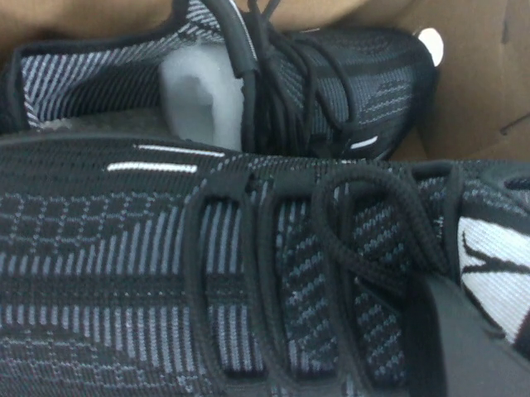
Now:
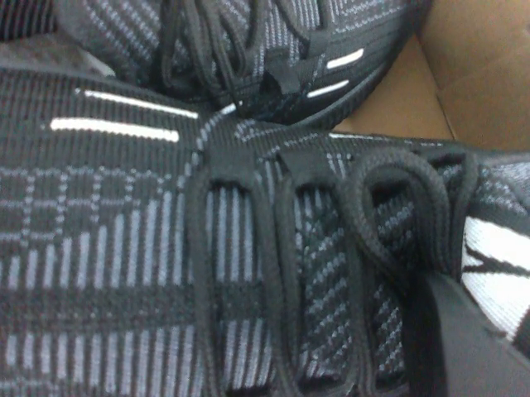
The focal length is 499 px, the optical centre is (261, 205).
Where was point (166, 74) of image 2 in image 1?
[248, 148]
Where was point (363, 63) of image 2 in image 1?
[376, 145]
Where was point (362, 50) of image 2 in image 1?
[376, 136]
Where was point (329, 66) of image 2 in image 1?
[352, 147]
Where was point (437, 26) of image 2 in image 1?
[433, 120]
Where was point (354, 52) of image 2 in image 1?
[371, 138]
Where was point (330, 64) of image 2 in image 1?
[353, 145]
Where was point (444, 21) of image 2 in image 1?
[438, 117]
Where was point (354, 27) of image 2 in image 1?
[371, 121]
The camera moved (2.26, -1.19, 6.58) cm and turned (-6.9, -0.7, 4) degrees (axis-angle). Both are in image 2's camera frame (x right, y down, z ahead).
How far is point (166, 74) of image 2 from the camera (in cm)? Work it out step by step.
Match in image 1: (248, 148)
Lens distortion: small
With the camera's turn undone = (248, 148) rotated by (6.9, 0.7, -4) degrees = (248, 87)
Shift in x = 248 - 166 = 82 px
Pixels from centre = 248 - 261 = -13 px
Depth = (focal length * move right - pixels from centre * move ahead) / shift = (499 * 2.26 - (-13) * 6.58) / 82 = (1127.74 - (-85.54)) / 82 = 1213.28 / 82 = 14.8 cm
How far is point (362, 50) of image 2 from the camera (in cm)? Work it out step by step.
Match in image 1: (376, 136)
Lens distortion: small
With the camera's turn undone = (376, 136) rotated by (6.9, 0.7, -4) degrees = (378, 65)
Shift in x = 378 - 362 = 16 px
Pixels from centre = 378 - 261 = 117 px
Depth = (focal length * move right - pixels from centre * move ahead) / shift = (499 * 2.26 - 117 * 6.58) / 16 = (1127.74 - 769.86) / 16 = 357.88 / 16 = 22.4 cm
